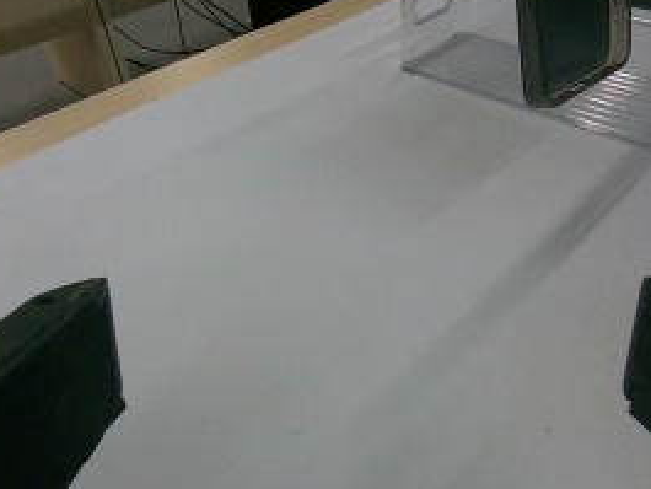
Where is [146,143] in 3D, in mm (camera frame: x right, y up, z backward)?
(-124, 70, -372)

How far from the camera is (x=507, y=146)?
34.9cm

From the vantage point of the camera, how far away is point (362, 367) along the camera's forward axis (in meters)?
0.227

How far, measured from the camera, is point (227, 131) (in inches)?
14.95

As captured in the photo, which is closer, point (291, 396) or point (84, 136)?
point (291, 396)

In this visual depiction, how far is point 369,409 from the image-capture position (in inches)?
8.32

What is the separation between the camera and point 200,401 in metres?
0.218

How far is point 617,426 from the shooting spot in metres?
0.200

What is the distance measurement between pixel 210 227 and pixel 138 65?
6.281 feet

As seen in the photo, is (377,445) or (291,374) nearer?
(377,445)

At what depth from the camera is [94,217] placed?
0.314 m

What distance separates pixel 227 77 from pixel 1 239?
22.1 cm

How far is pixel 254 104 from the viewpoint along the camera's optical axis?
407 millimetres

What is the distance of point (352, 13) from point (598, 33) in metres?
0.386

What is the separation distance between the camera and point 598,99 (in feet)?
1.197

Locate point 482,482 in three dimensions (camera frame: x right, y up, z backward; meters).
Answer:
(0.056, -0.085, -0.187)

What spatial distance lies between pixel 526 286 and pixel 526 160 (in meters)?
0.111

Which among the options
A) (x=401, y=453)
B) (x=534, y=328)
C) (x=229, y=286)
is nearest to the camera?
(x=401, y=453)

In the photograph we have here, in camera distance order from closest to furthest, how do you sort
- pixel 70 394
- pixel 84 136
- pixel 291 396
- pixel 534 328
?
pixel 70 394 < pixel 291 396 < pixel 534 328 < pixel 84 136

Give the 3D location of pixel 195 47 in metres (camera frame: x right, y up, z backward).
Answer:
(-0.471, 0.711, -1.949)

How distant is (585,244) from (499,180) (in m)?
0.067

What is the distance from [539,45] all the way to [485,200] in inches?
4.28

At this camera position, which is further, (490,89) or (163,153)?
(490,89)
